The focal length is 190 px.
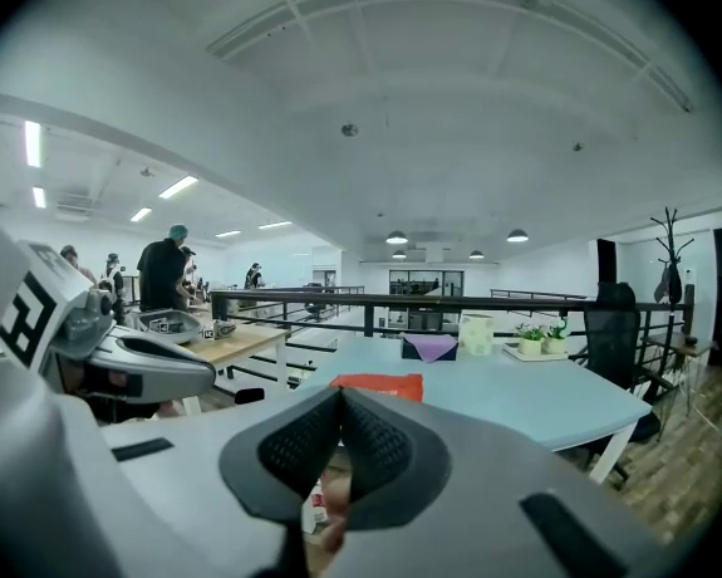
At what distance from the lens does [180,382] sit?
97mm

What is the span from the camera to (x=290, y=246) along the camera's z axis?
19.139 ft

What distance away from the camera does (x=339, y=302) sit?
4.195 feet

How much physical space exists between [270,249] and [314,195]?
353.7 cm

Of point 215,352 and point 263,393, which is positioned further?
point 263,393

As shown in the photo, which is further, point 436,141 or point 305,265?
point 305,265

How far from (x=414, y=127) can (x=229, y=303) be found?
11.197 feet

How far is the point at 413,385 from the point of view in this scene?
52.3 centimetres

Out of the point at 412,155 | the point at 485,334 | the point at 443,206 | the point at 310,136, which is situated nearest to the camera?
the point at 485,334

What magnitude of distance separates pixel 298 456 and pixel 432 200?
516.5cm

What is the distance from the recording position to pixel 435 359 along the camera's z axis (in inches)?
30.45

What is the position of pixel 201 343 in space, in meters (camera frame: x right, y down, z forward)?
(-0.862, 0.295, 0.803)

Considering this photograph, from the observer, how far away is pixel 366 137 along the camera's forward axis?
2.544m

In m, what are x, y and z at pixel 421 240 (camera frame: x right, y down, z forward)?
(2.120, -1.696, 6.440)

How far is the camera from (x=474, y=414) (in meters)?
0.410

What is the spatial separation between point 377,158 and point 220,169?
2.615 m

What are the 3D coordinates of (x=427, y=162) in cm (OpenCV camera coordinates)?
(125.9, -233.6, 308.5)

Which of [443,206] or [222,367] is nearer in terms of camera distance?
[222,367]

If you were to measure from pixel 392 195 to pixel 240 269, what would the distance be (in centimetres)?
540.3

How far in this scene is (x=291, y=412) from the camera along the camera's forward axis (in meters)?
0.066

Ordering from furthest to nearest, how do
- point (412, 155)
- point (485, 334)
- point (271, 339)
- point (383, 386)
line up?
point (412, 155) → point (271, 339) → point (485, 334) → point (383, 386)

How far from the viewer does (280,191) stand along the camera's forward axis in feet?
7.639

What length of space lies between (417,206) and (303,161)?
3165 mm
